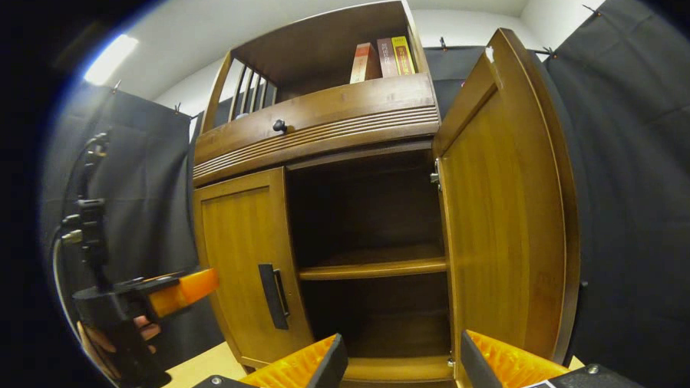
> the depth at the surface at [563, 141]?
Approximately 0.080 meters
> Depth of the surface at [427, 384] from the viewer?
Approximately 0.400 meters
> At what distance from the camera does the surface at [503, 159] appear?
Approximately 0.137 meters
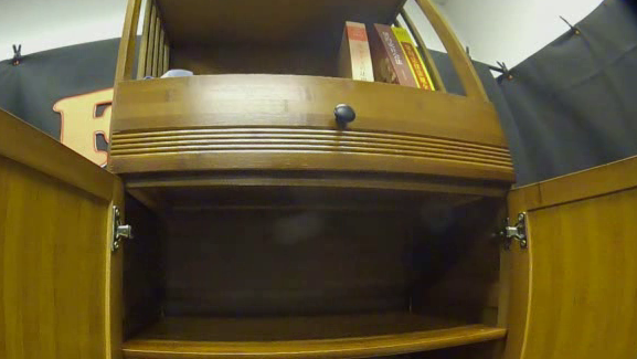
> the depth at the surface at [46, 35]?
Approximately 1.449 meters
> Depth of the surface at [19, 8] from the viewer?
Approximately 1.510 meters
> At what distance from the camera does the surface at [41, 254] appear?
Approximately 0.200 meters
